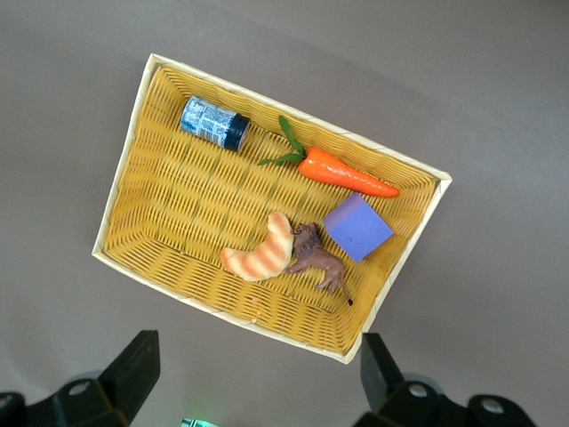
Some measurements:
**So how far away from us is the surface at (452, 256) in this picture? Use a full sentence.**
The photo places the surface at (452, 256) at a depth of 19.8 inches.

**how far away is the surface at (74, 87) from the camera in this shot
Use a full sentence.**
Looking through the camera, the surface at (74, 87) is about 18.7 inches away.

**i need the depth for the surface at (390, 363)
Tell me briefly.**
The surface at (390, 363) is at a depth of 4.8 inches.

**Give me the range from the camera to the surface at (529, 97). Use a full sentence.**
From the lens, the surface at (529, 97) is about 17.8 inches away.

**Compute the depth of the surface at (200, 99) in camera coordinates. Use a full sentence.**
In this image, the depth of the surface at (200, 99) is roughly 16.9 inches.

